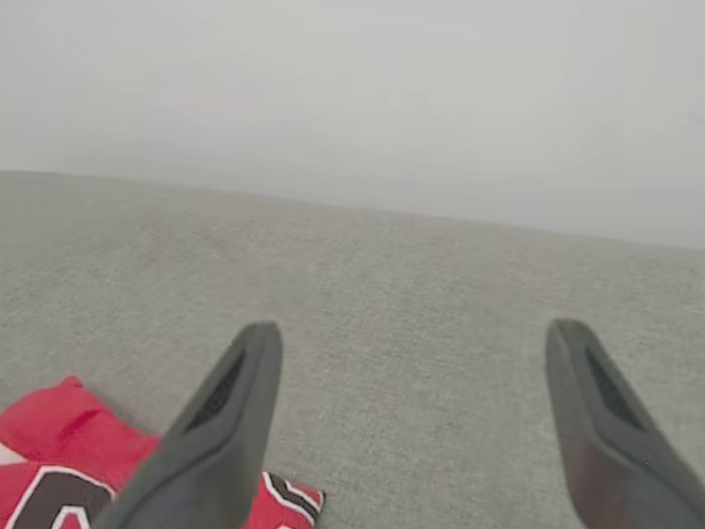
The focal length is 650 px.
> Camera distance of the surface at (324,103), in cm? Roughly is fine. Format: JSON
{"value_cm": 60}
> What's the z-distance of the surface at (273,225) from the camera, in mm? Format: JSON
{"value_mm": 467}
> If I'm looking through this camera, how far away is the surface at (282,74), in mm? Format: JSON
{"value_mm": 601}
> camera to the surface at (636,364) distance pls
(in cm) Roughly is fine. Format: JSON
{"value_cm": 31}
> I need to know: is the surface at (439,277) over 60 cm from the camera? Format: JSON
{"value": false}
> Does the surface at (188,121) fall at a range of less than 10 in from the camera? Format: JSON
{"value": false}
